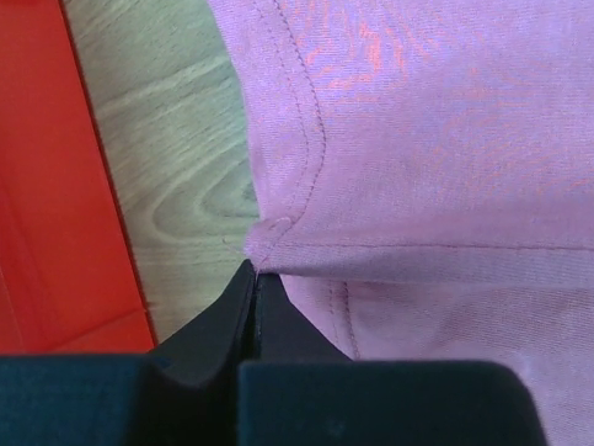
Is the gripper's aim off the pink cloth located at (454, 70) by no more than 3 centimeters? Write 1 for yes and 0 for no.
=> 0
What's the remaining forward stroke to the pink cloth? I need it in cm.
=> 2.5 centimeters
